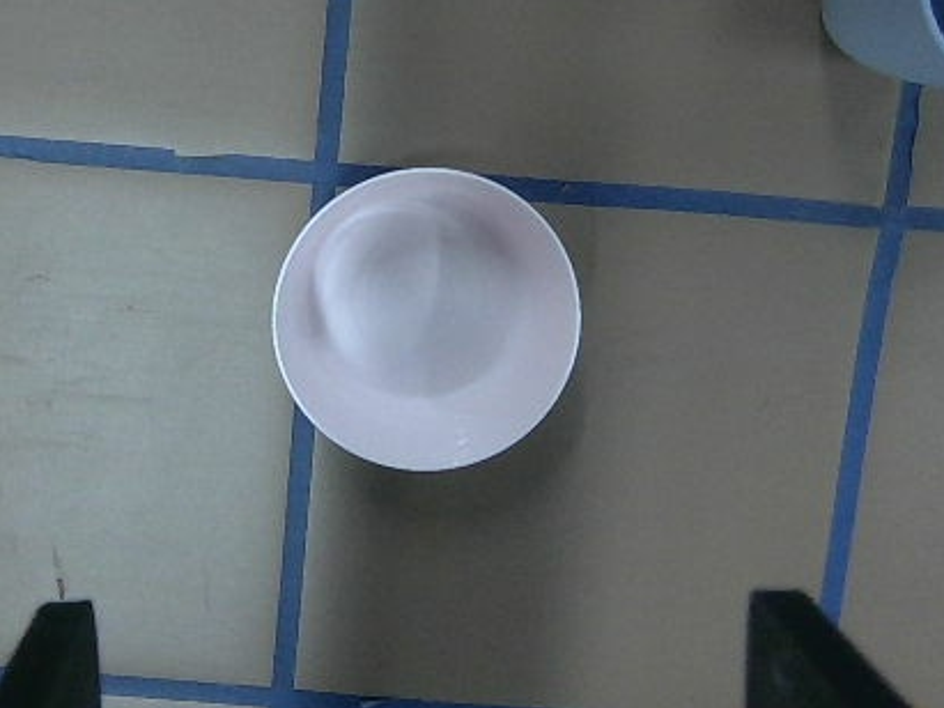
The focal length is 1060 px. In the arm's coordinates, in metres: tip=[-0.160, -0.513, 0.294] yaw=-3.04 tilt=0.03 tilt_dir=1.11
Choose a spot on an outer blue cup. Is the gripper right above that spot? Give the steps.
Outer blue cup: at (915, 14)
Spot straight below the gripper: (371, 283)
Gap right in the image ≈ 0.175 m
Gap up in the image ≈ 0.103 m
Image right, in the arm's axes = (cos(yaw), sin(yaw)) = (cos(-3.04), sin(-3.04)) = (-0.995, -0.101)
Image up, in the arm's axes = (-sin(yaw), cos(yaw)) = (0.101, -0.995)
Move = gap right × image right + gap up × image up = 0.175 × (-0.995, -0.101) + 0.103 × (0.101, -0.995) = (-0.164, -0.120) m
Goal = tip + move = (-0.160, -0.513) + (-0.164, -0.120) = (-0.324, -0.633) m
Distance to move = √((-0.164)² + (-0.120)²) = 0.203 m
Lined up (within 0.02 m)? 0.203 ≥ 0.02, so no
